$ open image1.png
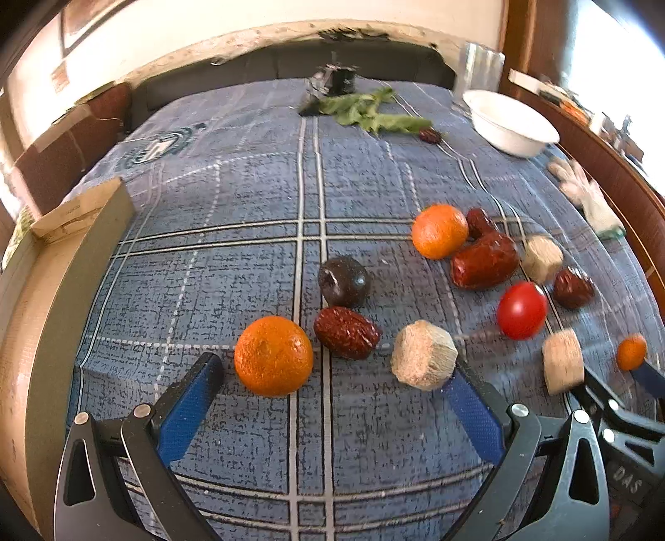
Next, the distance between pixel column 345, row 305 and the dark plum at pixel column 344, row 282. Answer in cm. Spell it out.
one centimetre
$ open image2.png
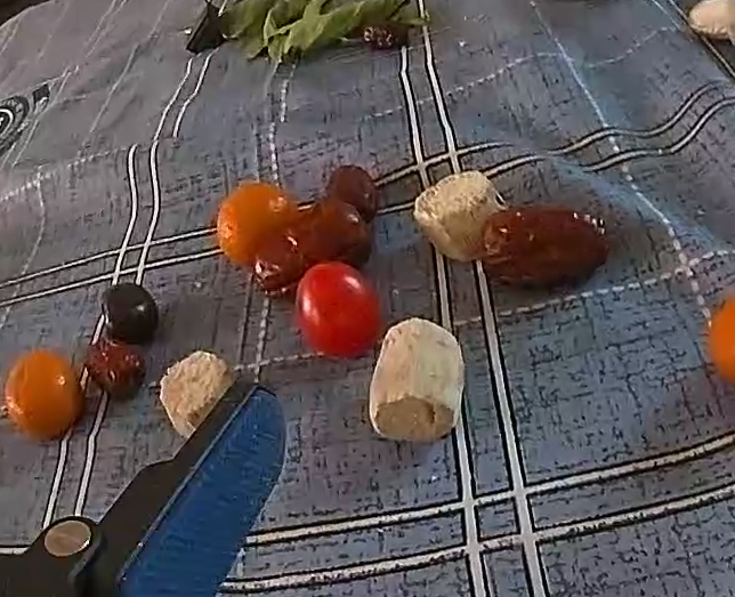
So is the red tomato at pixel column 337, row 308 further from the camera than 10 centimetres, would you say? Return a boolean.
true
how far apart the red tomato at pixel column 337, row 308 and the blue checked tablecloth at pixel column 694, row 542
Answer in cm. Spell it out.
thirteen centimetres
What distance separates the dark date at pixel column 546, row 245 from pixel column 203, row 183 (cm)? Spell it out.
nineteen centimetres
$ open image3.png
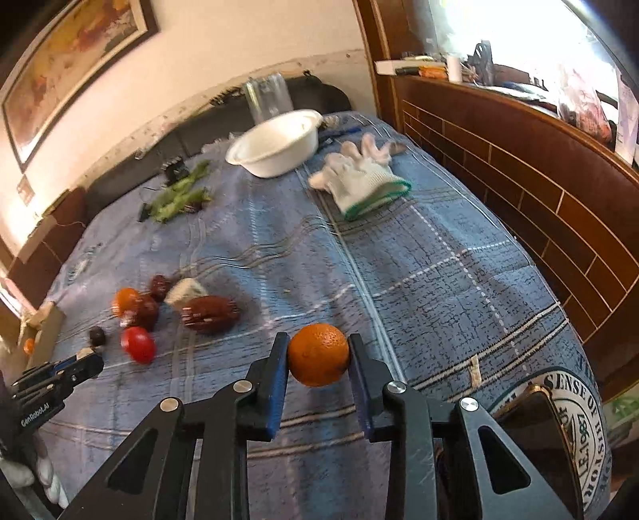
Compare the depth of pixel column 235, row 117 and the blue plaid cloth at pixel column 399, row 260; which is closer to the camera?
the blue plaid cloth at pixel column 399, row 260
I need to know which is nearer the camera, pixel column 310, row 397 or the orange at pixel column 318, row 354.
the orange at pixel column 318, row 354
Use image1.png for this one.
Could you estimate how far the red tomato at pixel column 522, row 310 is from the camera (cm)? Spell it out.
ten centimetres
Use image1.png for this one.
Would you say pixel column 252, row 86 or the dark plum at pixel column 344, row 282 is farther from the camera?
pixel column 252, row 86
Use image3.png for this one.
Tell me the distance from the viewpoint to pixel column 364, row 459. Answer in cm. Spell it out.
nine centimetres
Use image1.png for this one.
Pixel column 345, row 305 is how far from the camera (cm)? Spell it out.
twelve centimetres
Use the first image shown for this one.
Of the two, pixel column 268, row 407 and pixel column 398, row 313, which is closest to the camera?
pixel column 268, row 407
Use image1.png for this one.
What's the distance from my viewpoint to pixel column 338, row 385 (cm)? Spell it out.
eleven centimetres
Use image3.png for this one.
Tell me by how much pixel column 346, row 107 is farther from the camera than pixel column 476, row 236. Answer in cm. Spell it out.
ninety-one centimetres
